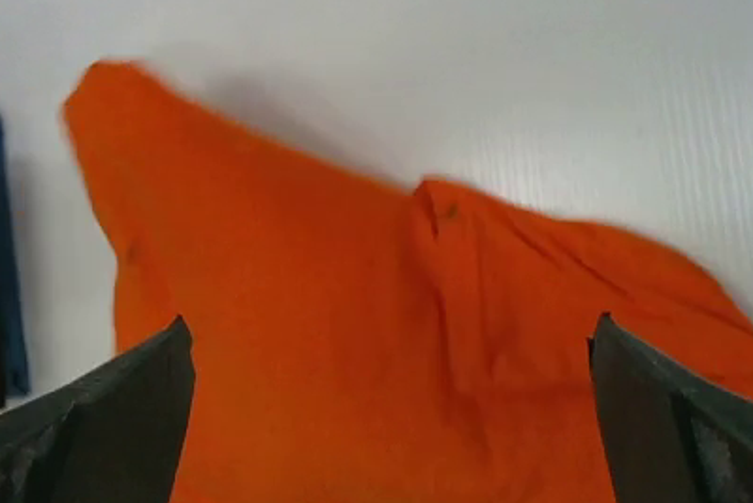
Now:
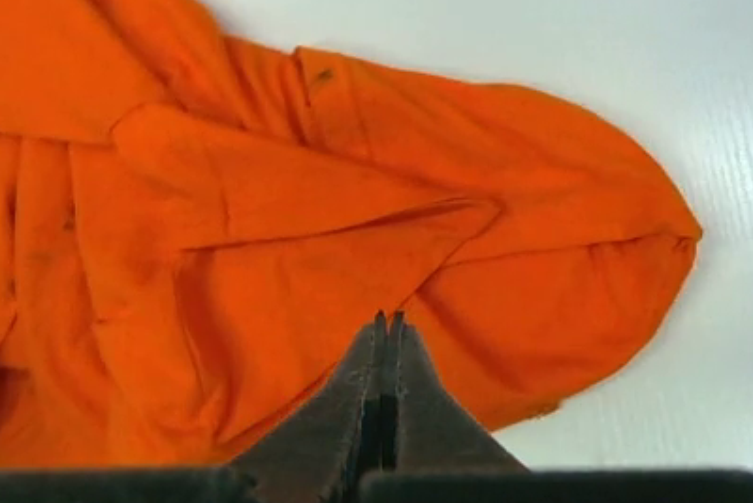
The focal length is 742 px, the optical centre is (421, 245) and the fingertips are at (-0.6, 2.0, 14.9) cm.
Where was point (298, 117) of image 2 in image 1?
[421, 253]
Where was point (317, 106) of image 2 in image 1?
[442, 242]
